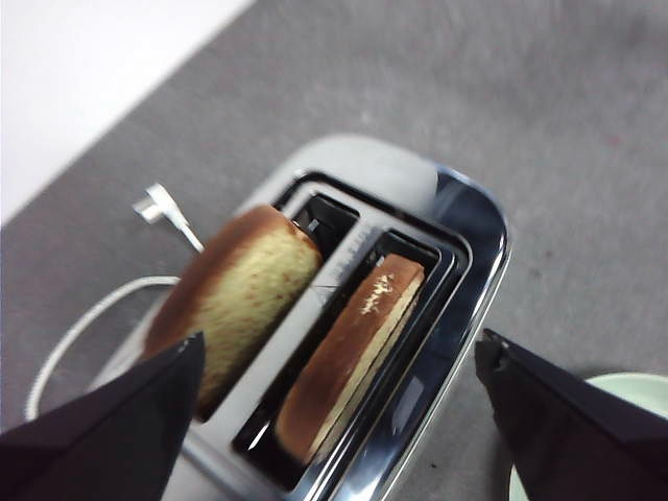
For this photo, is pixel x=460, y=93 or pixel x=385, y=269 closer to the camera?
Pixel x=460, y=93 and pixel x=385, y=269 differ in depth, and the closer of them is pixel x=385, y=269.
For this photo, is pixel x=162, y=181 or pixel x=333, y=150 closer to the camera?
Pixel x=162, y=181 and pixel x=333, y=150 differ in depth, and the closer of them is pixel x=333, y=150.
For this photo, is pixel x=645, y=20 or pixel x=580, y=482 closer to the camera?
Pixel x=645, y=20 and pixel x=580, y=482 differ in depth, and the closer of them is pixel x=580, y=482.
distance camera pixel x=191, y=273
Round it.
As far as I can tell, pixel x=191, y=273 is 23cm from the camera.
